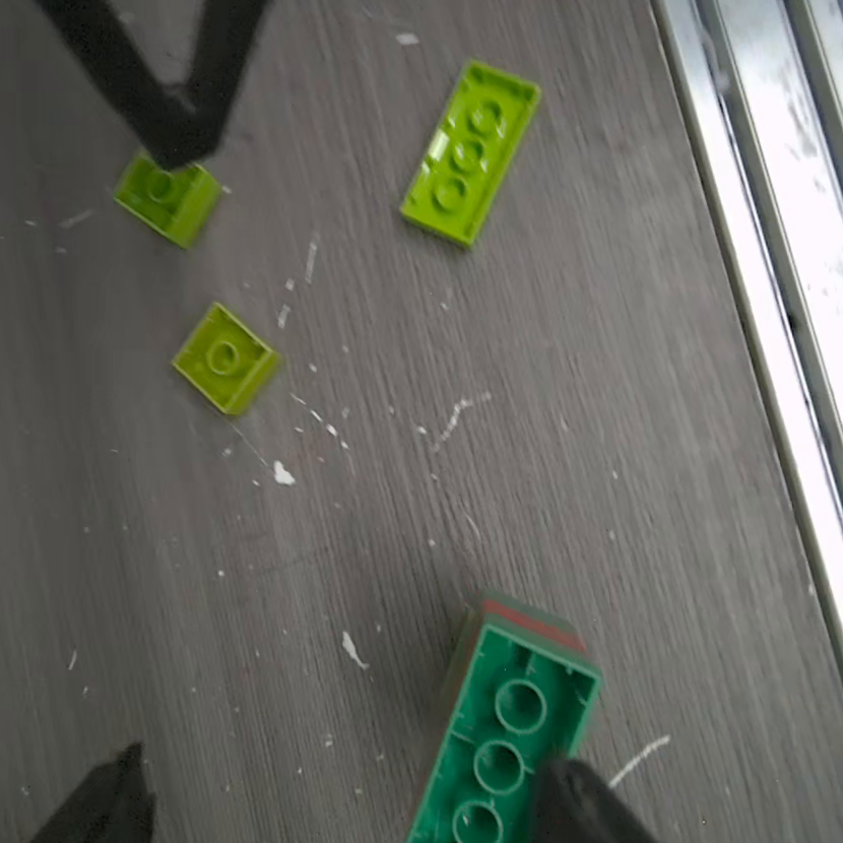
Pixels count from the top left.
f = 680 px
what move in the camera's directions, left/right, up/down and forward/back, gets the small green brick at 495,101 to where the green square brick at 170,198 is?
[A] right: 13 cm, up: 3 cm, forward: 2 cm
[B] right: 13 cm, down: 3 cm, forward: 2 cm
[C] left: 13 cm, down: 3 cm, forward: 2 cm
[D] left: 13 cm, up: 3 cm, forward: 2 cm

C

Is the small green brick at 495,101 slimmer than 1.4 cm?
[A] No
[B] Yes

A

